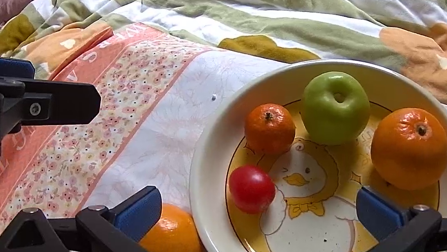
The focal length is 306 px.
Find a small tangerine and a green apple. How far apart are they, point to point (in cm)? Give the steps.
Small tangerine: at (269, 128), depth ~ 21.7 cm
Green apple: at (336, 107), depth ~ 20.0 cm
Difference in the image plane ~ 4.6 cm
Depth difference = 21.7 - 20.0 = 1.7 cm
Distance = sqrt(difference in the image plane**2 + depth difference**2) = sqrt(4.6**2 + 1.7**2) = 4.9 cm
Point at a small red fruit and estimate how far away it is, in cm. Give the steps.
Pixel: (252, 189)
Opposite edges: (230, 175), (270, 203)
Apparent size = sqrt((270 - 230)**2 + (203 - 175)**2) = 49 px
Physical size ~ 3.4 cm
Distance from the camera = focal length * physical size / apparent size = 306 * 3.4 / 49 = 21.2 cm
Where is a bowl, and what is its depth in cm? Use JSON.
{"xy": [211, 152], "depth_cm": 22.1}
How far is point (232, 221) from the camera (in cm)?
20.3
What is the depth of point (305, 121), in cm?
21.9
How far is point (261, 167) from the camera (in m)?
0.23
